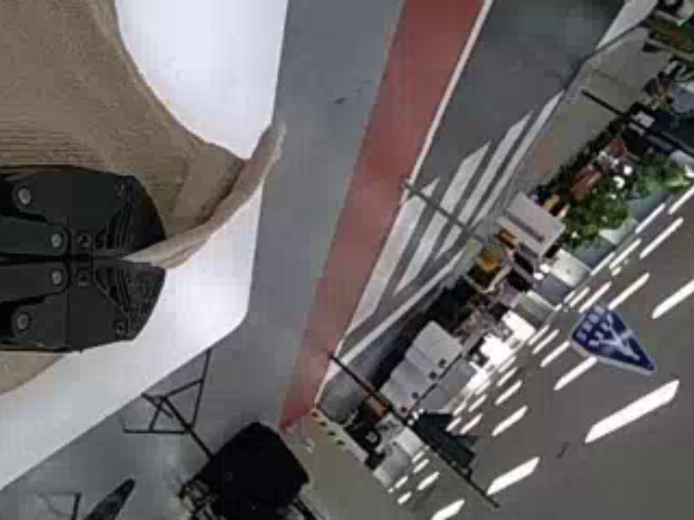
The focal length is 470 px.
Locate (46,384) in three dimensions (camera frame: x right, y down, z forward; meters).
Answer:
(-0.372, 0.155, 0.560)

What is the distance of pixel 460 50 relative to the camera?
9.773 feet

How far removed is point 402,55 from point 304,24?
2.772 ft

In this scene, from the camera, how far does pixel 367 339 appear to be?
6.774 m

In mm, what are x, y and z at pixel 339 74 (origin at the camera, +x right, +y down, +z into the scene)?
(-38, -860, 2169)

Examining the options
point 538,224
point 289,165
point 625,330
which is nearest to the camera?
point 289,165

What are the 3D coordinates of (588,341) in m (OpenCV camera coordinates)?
(1.480, 0.500, 2.950)

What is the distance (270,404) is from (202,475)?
99.1cm

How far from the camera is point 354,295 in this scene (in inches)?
189.31

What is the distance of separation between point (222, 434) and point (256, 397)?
50.4cm

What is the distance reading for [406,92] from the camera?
9.216 feet

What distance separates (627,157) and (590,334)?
404.85 inches

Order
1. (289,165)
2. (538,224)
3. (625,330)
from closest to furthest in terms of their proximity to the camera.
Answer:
(289,165) → (625,330) → (538,224)

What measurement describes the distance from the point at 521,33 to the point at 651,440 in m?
3.580

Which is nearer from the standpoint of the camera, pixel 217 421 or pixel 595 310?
pixel 595 310

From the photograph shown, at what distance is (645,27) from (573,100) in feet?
6.830

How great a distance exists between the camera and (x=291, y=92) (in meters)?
1.996

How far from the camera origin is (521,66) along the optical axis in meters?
4.030

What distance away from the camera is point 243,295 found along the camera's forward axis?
0.807 meters

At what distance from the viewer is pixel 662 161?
11.310 metres

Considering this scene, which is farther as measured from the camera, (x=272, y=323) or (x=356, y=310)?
(x=356, y=310)

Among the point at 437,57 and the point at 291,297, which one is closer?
the point at 437,57

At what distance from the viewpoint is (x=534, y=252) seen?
759.4 centimetres
